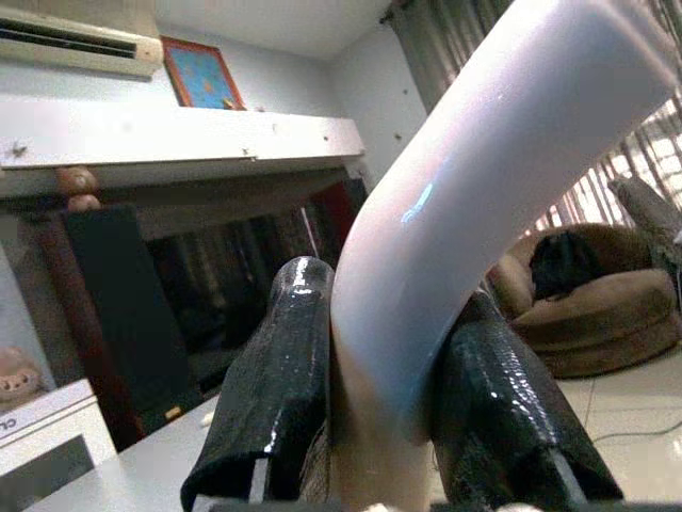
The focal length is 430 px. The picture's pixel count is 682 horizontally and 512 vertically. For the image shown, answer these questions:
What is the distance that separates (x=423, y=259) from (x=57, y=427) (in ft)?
4.014

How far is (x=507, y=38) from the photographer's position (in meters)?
0.063

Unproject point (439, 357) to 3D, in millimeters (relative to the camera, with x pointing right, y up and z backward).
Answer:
(16, -17, -68)

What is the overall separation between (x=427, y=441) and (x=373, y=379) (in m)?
0.017

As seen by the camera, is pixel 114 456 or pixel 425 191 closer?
pixel 425 191

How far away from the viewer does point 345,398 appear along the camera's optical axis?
7.1 centimetres

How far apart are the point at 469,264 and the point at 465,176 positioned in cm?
1.3

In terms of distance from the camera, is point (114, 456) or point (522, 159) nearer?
point (522, 159)

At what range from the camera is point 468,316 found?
69 millimetres

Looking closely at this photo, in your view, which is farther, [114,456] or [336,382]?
[114,456]

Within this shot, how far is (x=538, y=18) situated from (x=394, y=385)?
58mm

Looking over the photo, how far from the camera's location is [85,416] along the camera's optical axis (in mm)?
1036

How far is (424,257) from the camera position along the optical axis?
2.47 inches

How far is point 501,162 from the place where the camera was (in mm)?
61

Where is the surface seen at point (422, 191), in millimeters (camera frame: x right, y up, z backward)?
(12, 9, -63)

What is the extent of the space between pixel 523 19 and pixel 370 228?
3.7 centimetres

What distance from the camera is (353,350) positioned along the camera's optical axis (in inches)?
2.69

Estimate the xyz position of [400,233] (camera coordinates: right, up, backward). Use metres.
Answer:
(0.009, 0.003, -0.063)

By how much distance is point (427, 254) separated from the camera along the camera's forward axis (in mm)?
63

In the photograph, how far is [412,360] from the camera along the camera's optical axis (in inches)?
2.63
